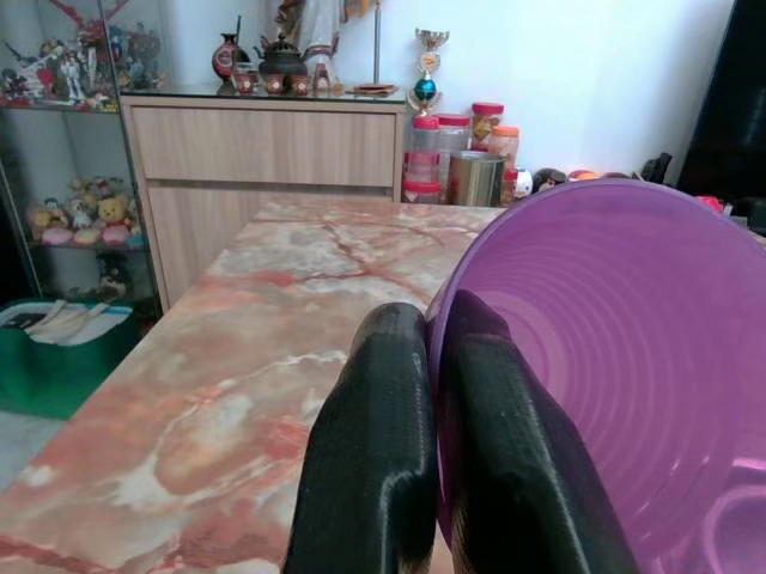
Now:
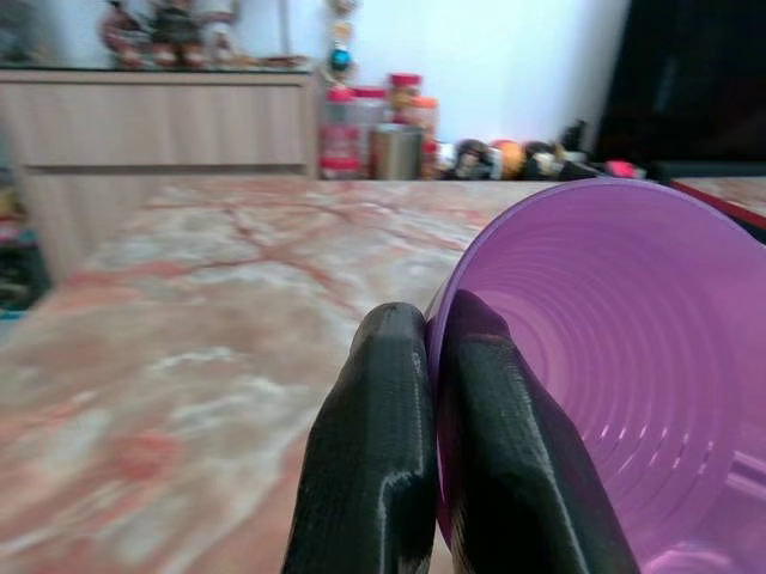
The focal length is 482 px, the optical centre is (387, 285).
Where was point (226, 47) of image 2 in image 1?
[327, 77]
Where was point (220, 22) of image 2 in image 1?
[321, 54]
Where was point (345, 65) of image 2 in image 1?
[430, 94]
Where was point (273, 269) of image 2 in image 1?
[375, 284]
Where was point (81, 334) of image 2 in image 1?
[217, 329]
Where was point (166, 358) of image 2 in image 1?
[292, 356]
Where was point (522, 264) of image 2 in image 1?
moved
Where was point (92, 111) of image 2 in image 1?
[208, 133]
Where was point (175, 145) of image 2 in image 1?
[276, 165]
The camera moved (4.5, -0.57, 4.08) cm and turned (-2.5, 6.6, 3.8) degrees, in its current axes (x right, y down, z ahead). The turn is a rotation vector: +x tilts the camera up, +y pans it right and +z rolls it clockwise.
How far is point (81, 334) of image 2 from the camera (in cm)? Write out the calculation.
In image 1: (217, 329)
Lens distortion: small
With the camera's turn undone = (217, 329) rotated by (2.5, -6.6, -3.8) degrees = (155, 323)
Disparity in x = 155 − 81 = 74 px
Pixels from centre = 155 − 387 = -232 px
Depth = (focal length × move right − pixels from centre × move ahead) / disparity = (482 × 4.5 − (-232) × 4.08) / 74 = (2169 − (-946.56)) / 74 = 3115.56 / 74 = 42.1 cm
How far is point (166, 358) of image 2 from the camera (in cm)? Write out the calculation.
In image 1: (292, 356)
Lens distortion: small
With the camera's turn undone = (292, 356) rotated by (2.5, -6.6, -3.8) degrees = (238, 345)
Disparity in x = 238 − 166 = 72 px
Pixels from centre = 238 − 387 = -149 px
Depth = (focal length × move right − pixels from centre × move ahead) / disparity = (482 × 4.5 − (-149) × 4.08) / 72 = (2169 − (-607.92)) / 72 = 2776.92 / 72 = 38.6 cm
